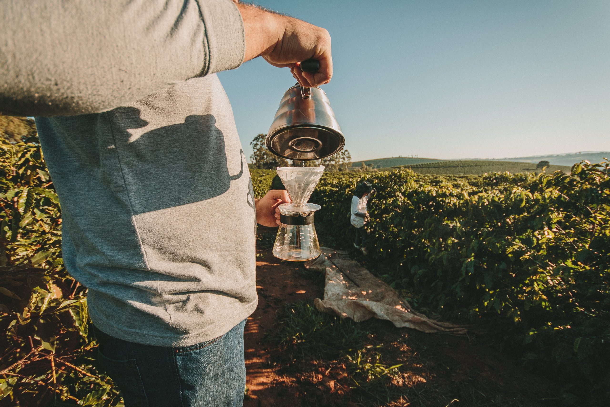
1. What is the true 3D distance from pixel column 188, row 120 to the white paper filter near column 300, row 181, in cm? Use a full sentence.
distance from pixel column 188, row 120 to the white paper filter near column 300, row 181 is roughly 29.3 centimetres
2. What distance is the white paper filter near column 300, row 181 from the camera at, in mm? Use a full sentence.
Relative to the camera, the white paper filter near column 300, row 181 sits at a depth of 645 millimetres.
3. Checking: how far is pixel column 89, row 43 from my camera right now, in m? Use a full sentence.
Along the camera's viewing axis, pixel column 89, row 43 is 0.249 metres out.
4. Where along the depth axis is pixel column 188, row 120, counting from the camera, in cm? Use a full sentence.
The estimated depth of pixel column 188, row 120 from the camera is 40.4 centimetres.
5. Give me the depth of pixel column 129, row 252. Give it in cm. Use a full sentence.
From the viewpoint of this photo, pixel column 129, row 252 is 39.6 centimetres away.
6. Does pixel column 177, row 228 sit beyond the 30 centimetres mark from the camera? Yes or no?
Yes.
